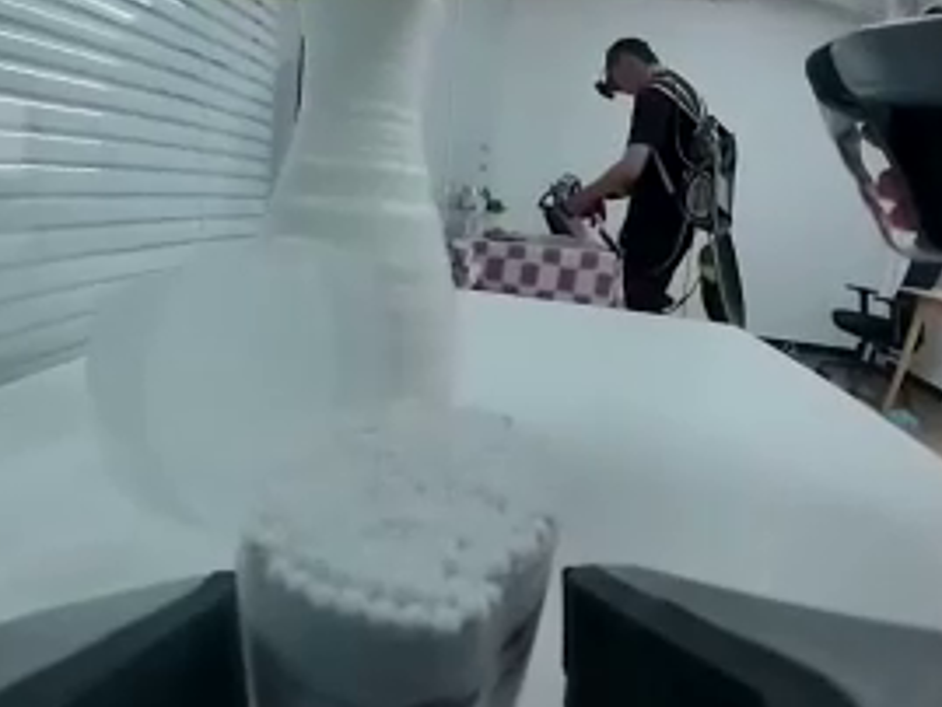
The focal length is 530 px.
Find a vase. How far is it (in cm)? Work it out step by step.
Pixel: (355, 187)
Opposite edges: (273, 195), (431, 189)
Apparent size = √((431 - 273)² + (195 - 189)²) = 158 px
Real size ≈ 6.1 cm
Distance = focal length × real size / apparent size = 530 × 6.1 / 158 = 20.5 cm
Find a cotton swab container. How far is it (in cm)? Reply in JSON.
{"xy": [393, 565], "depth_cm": 6.5}
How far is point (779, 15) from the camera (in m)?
3.157
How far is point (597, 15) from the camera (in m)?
3.434
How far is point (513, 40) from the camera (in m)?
3.561
